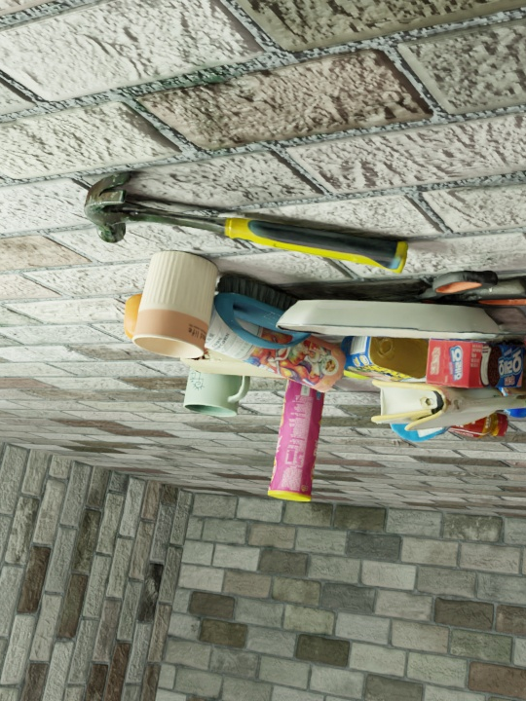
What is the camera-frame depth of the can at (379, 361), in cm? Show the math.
Edge pixels: (340, 347), (427, 351)
Physical size across the view ≈ 12.0 cm
Size in pixels = √((427 - 340)² + (351 - 347)²) = 87 px
Focal length ≈ 890 px
Distance from the camera = focal length · physical size / size in pixels = 890 · 12.0 / 87 = 122.8 cm
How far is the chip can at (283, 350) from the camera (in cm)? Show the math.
Edge pixels: (211, 316), (343, 366)
Physical size across the view ≈ 18.6 cm
Size in pixels = √((343 - 211)² + (366 - 316)²) = 141 px
Distance from the camera = focal length · physical size / size in pixels = 890 · 18.6 / 141 = 117.4 cm
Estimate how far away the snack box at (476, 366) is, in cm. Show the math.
Edge pixels: (426, 362), (523, 366)
Physical size across the view ≈ 12.1 cm
Size in pixels = √((523 - 426)² + (366 - 362)²) = 97 px
Distance from the camera = focal length · physical size / size in pixels = 890 · 12.1 / 97 = 111.0 cm
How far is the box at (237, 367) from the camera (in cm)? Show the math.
Edge pixels: (188, 367), (279, 375)
Physical size across the view ≈ 13.2 cm
Size in pixels = √((279 - 188)² + (375 - 367)²) = 91 px
Distance from the camera = focal length · physical size / size in pixels = 890 · 13.2 / 91 = 129.1 cm
